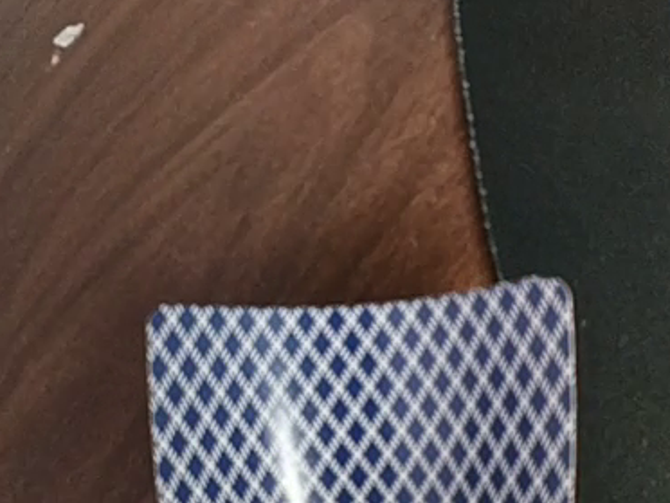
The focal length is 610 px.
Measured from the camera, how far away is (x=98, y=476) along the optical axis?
0.116m

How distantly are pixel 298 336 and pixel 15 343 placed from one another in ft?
0.258

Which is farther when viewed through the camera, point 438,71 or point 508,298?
point 438,71

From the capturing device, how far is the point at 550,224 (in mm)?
103

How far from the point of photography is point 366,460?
0.077 metres

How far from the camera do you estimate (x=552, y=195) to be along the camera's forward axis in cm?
10.4

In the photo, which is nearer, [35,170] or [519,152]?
[519,152]

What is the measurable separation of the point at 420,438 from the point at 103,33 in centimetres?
11.3

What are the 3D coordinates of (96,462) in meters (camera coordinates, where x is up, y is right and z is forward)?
(-0.044, -0.051, 0.117)

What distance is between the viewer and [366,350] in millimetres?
83

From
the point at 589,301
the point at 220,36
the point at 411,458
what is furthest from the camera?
the point at 220,36

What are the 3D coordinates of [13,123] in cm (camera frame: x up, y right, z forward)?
(3.2, -7.7, 13.1)

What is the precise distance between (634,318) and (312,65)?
7.8 centimetres

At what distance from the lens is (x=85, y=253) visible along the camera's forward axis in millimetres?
123

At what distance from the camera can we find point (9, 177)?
0.129 meters

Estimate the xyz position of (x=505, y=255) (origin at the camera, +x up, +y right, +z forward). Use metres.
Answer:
(0.000, 0.030, 0.104)

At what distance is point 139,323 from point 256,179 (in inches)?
1.47

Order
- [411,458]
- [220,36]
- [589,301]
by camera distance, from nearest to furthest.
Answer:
[411,458], [589,301], [220,36]

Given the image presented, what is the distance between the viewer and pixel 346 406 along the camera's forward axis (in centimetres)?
8.0

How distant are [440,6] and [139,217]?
74 mm

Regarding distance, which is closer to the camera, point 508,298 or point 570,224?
point 508,298

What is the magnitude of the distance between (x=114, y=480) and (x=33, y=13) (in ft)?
0.375

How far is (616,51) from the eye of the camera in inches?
4.11
